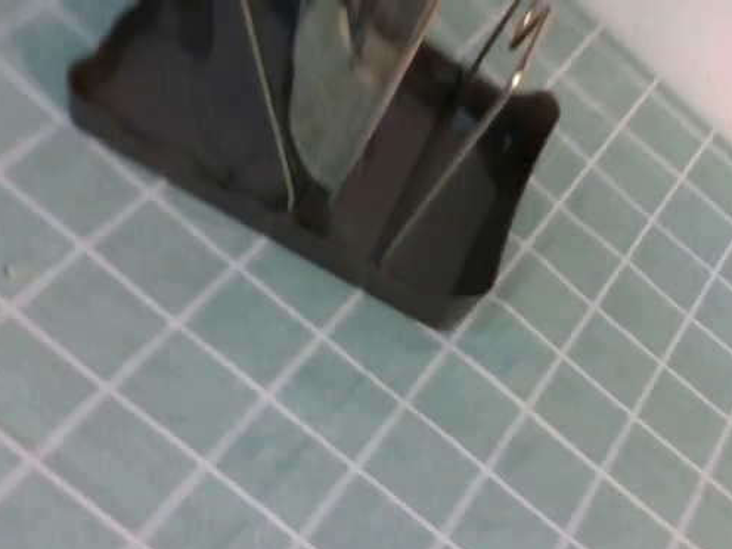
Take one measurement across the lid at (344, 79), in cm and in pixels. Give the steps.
Physical span ≈ 3.8 cm
Edge pixels: (293, 53), (390, 102)
Span in pixels = sqrt((390 - 293)^2 + (102 - 53)^2) = 109 px
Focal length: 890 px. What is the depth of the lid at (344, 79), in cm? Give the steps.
Depth = focal length * physical span / span in pixels = 890 * 3.8 / 109 = 31.0 cm
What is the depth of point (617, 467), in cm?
44.1
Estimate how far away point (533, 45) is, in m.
0.518
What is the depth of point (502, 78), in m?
0.510
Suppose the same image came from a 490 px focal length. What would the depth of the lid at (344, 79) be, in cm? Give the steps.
Depth = focal length * physical span / span in pixels = 490 * 3.8 / 109 = 17.1 cm
